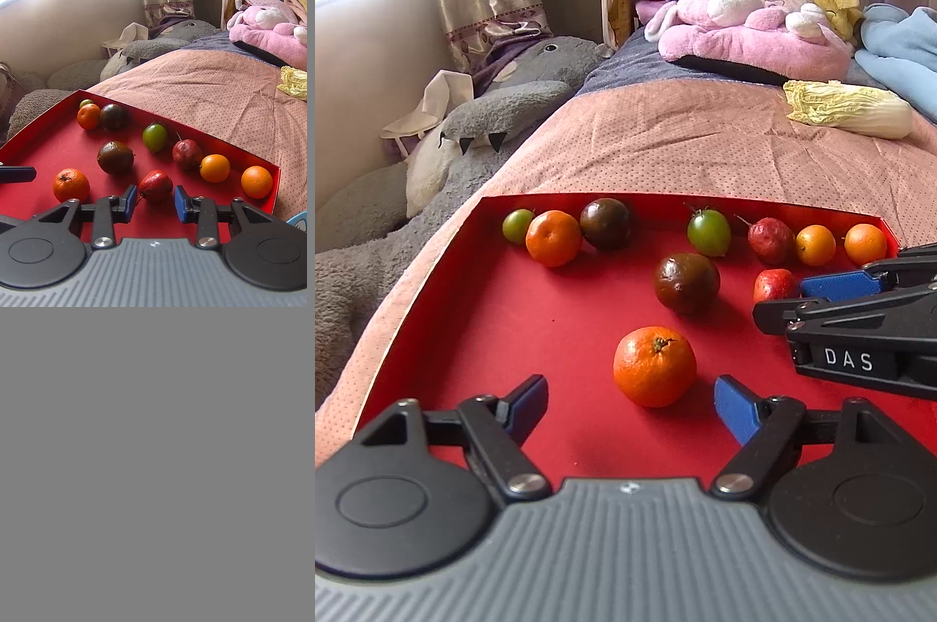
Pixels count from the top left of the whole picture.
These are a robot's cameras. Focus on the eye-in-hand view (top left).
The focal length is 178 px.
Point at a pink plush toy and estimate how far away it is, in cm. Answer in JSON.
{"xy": [279, 35], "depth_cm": 33.2}
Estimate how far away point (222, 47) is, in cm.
47.4
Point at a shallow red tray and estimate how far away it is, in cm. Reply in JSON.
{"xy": [276, 189], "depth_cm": 14.1}
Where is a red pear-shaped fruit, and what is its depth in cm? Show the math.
Pixel: (155, 185)
Edges: (145, 199), (166, 174)
Size in the image = sqrt((166 - 145)^2 + (199 - 174)^2) = 33 px
Physical size: about 2.8 cm
Distance from the camera = focal length * physical size / size in the image = 178 * 2.8 / 33 = 15.1 cm
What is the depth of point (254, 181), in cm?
15.8
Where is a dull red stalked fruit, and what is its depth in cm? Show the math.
Pixel: (187, 153)
Edges: (173, 147), (201, 161)
Size in the image = sqrt((201 - 173)^2 + (161 - 147)^2) = 31 px
Physical size: about 3.5 cm
Distance from the camera = focal length * physical size / size in the image = 178 * 3.5 / 31 = 20.1 cm
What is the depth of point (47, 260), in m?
0.040
